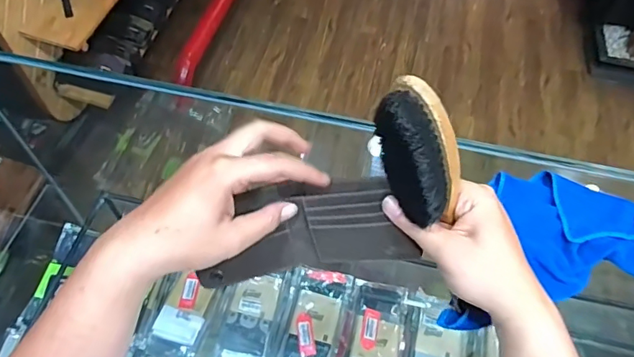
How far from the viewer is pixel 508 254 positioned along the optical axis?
15.49 inches

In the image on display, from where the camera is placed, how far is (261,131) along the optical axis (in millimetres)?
412

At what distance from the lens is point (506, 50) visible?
2638 mm

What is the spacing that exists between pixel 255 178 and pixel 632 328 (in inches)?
52.43

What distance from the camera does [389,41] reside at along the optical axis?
8.499 feet

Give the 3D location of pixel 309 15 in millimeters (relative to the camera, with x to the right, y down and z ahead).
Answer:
(-45, -943, 2748)

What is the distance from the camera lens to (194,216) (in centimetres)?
37.0

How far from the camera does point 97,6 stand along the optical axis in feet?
5.387

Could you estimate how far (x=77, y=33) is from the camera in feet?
5.220

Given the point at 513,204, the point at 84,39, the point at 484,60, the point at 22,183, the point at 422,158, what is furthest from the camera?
the point at 484,60

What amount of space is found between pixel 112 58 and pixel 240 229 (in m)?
1.628

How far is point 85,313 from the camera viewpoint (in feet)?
1.172

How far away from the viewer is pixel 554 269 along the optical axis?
50.5cm

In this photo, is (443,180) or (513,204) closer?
(443,180)

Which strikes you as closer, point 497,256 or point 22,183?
point 497,256

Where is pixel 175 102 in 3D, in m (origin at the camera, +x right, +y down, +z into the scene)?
(-0.323, -0.172, 1.081)

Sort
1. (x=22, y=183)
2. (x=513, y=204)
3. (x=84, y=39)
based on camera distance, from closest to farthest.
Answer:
(x=513, y=204)
(x=22, y=183)
(x=84, y=39)

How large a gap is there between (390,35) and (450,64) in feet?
1.259

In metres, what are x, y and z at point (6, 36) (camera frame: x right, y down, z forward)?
(-0.986, -0.451, 1.504)

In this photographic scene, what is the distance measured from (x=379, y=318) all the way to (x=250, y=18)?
2.228m

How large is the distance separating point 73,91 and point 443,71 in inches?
68.68

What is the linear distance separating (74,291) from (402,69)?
89.37 inches
